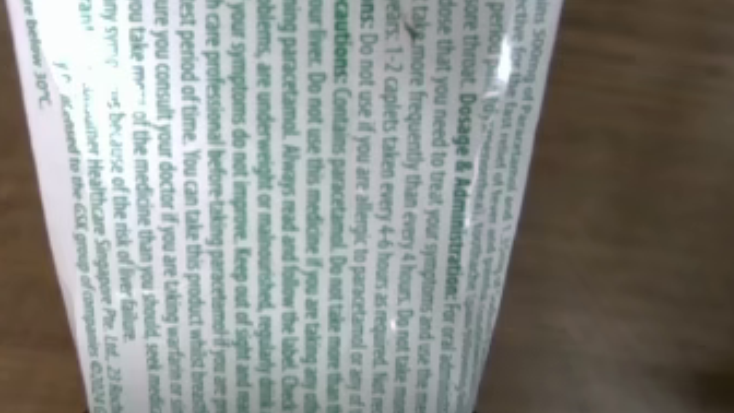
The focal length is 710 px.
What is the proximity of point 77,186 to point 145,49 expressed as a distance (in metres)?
0.016

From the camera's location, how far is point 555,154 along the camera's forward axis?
10.5 centimetres

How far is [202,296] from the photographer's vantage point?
0.241 feet

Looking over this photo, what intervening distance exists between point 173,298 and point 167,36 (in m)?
0.027

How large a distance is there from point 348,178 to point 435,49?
1.5 centimetres

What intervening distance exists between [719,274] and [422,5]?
7.7cm

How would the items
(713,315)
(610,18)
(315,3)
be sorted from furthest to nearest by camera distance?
(713,315)
(610,18)
(315,3)

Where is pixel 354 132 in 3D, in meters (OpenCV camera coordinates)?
(-0.001, -0.007, 0.069)

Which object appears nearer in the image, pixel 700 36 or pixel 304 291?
pixel 304 291

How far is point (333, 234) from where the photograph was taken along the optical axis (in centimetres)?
7.3

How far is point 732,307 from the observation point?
119 millimetres

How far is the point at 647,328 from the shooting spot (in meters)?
0.120

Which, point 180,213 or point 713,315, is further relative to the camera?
point 713,315

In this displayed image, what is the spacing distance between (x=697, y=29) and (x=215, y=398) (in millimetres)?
79

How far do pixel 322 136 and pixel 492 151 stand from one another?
17 millimetres

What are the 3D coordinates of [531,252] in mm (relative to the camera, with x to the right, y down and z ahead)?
(25, 7, 112)

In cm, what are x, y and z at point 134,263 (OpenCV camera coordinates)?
(-2.4, 0.6, 7.1)

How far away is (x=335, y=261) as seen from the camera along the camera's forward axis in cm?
7.4

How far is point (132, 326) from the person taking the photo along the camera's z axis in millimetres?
74

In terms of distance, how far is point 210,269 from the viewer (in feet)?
0.238

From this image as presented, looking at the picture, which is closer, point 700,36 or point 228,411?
point 228,411

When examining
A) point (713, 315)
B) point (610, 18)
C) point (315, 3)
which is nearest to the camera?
point (315, 3)

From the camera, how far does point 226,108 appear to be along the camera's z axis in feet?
0.219
